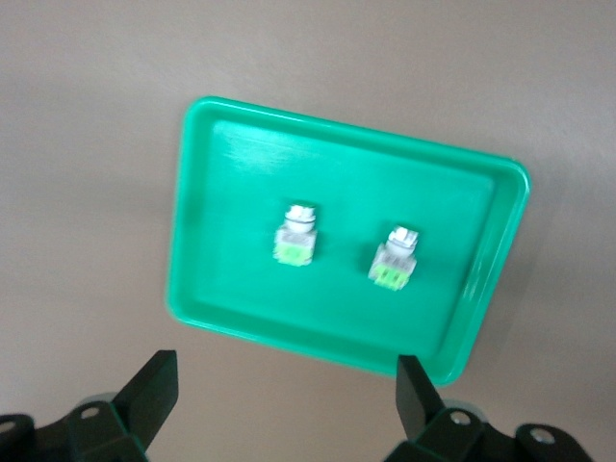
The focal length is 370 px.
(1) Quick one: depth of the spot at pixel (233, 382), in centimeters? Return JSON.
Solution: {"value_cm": 47.3}
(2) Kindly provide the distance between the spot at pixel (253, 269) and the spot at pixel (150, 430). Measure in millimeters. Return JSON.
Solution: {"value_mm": 301}
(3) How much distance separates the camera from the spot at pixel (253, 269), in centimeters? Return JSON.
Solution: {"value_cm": 42.7}
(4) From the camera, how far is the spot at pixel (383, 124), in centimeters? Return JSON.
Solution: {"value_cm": 36.7}
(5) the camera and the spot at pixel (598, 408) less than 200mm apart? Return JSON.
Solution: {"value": false}
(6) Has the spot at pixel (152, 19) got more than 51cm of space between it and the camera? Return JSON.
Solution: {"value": false}
